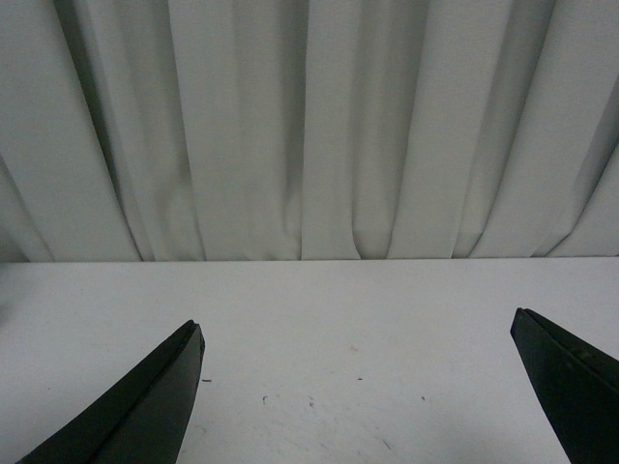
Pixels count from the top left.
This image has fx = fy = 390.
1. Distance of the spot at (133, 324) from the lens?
473 millimeters
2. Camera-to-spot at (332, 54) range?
387 millimeters
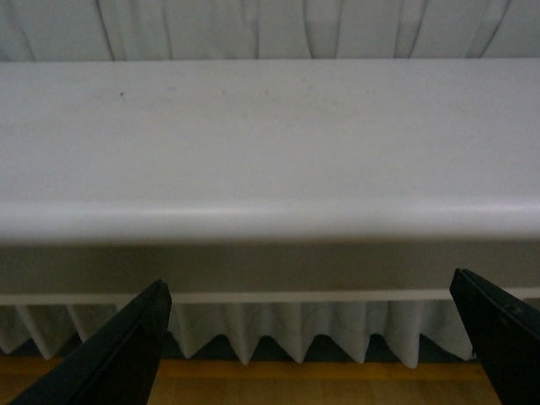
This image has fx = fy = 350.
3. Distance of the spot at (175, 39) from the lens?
496 millimeters
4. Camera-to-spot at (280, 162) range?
299 millimeters
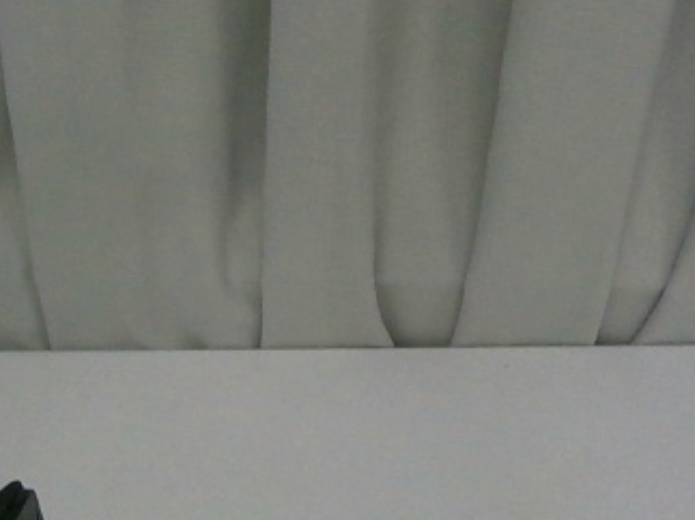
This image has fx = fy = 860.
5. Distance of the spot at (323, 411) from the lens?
524 millimeters
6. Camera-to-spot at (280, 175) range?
480 millimeters
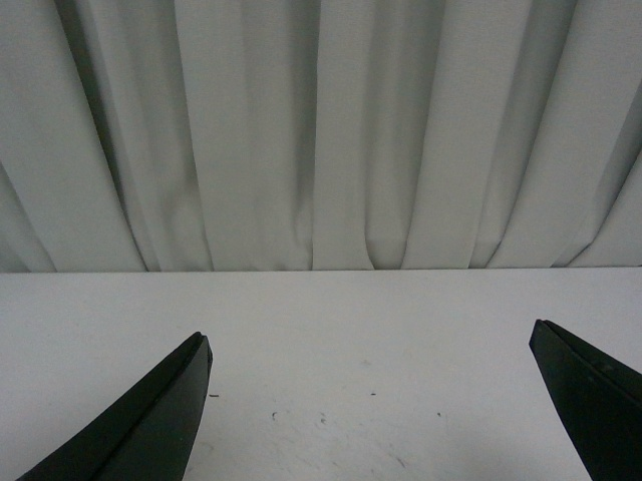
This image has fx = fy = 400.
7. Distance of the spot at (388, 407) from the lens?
384 millimeters
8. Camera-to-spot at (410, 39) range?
397 millimeters
